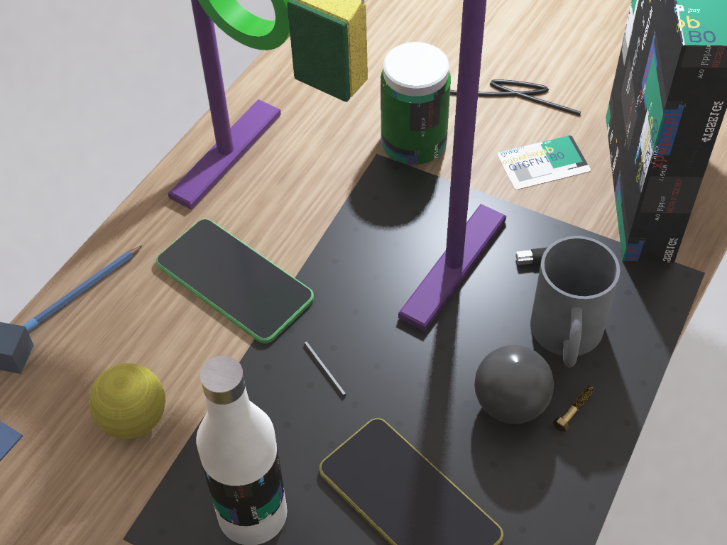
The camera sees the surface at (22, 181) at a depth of 242.9 centimetres.
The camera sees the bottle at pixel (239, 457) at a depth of 85.5 centimetres.
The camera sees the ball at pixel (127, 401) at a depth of 98.9 centimetres.
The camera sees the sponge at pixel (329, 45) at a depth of 94.8 centimetres.
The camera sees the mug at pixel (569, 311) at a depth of 102.3 centimetres.
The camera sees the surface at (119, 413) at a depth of 98.8 centimetres.
